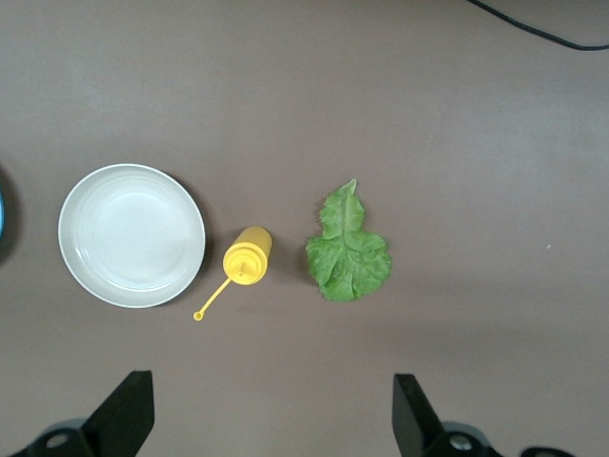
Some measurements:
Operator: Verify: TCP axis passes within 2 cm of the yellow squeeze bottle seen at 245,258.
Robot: Nope
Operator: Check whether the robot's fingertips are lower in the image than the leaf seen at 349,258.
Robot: Yep
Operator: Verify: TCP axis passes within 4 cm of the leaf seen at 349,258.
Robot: Nope
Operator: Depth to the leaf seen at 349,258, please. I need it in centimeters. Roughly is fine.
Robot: About 57 cm
